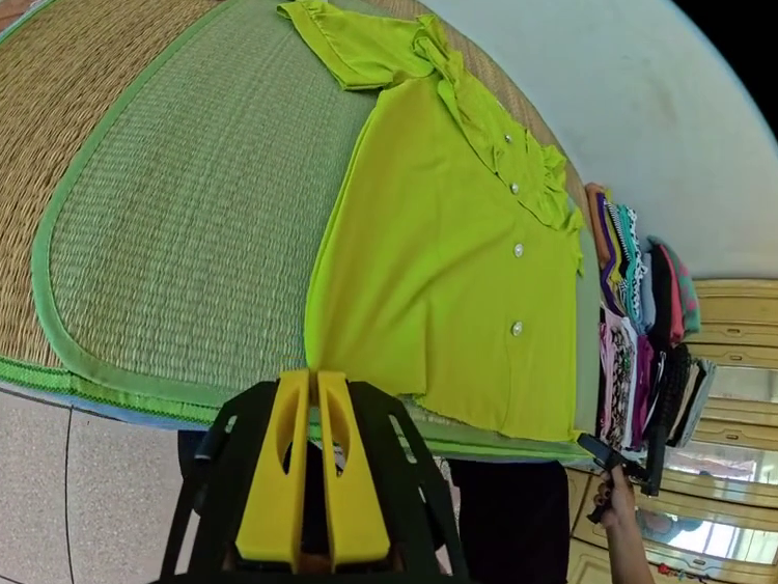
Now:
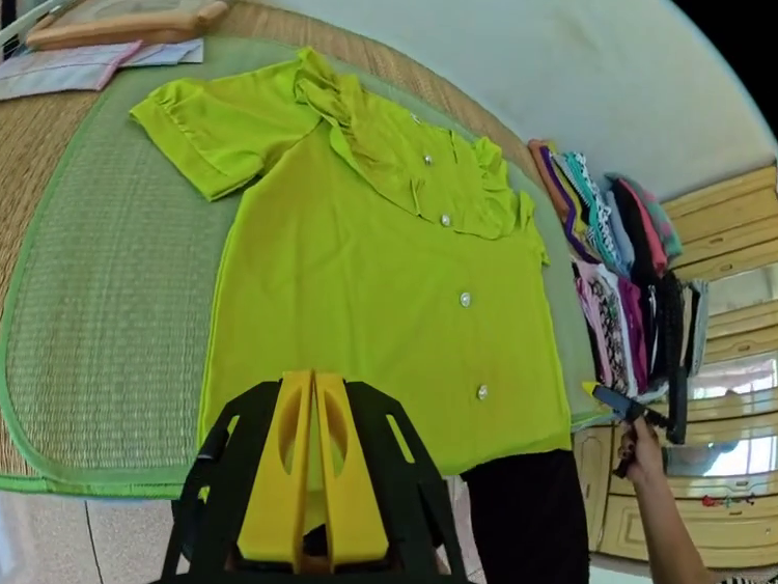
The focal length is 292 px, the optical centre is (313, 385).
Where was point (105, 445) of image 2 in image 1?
[163, 349]
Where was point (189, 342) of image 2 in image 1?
[288, 260]
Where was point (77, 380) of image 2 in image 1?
[147, 263]
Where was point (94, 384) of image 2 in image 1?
[169, 273]
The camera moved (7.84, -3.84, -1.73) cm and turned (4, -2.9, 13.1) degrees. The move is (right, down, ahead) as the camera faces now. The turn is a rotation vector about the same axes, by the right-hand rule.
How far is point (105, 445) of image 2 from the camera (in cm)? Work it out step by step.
Same point in image 1: (163, 349)
Lens distortion: too large to triangulate
Depth by eye ≈ 19.9 cm
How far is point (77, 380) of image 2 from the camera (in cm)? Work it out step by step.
Same point in image 1: (147, 263)
Lens distortion: too large to triangulate
Depth by eye ≈ 19.5 cm
